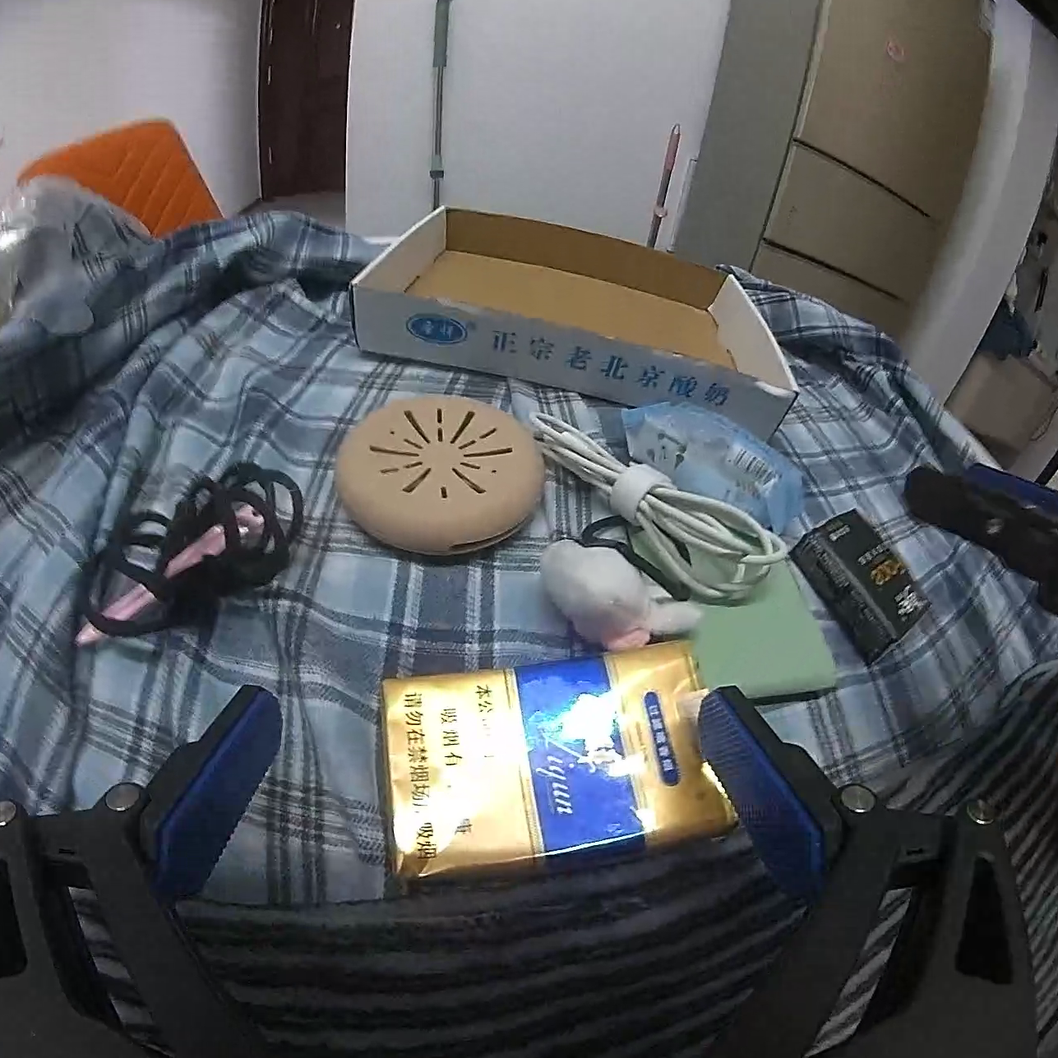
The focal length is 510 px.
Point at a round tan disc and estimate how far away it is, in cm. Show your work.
Position in the image: (441, 477)
Edges: (336, 475), (542, 475)
Apparent size = 542 − 336 = 206 px
True size ≈ 7.7 cm
Depth = focal length × true size / apparent size = 510 × 7.7 / 206 = 19.1 cm
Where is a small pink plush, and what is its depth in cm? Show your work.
Position in the image: (597, 588)
Edges: (585, 638), (634, 567)
Apparent size = √((634 − 585)² + (638 − 567)²) = 86 px
True size ≈ 2.4 cm
Depth = focal length × true size / apparent size = 510 × 2.4 / 86 = 14.2 cm
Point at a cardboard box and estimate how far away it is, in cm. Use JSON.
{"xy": [501, 295], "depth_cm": 32.2}
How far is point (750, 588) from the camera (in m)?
0.167
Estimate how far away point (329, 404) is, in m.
0.230
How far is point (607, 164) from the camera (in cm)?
106.8
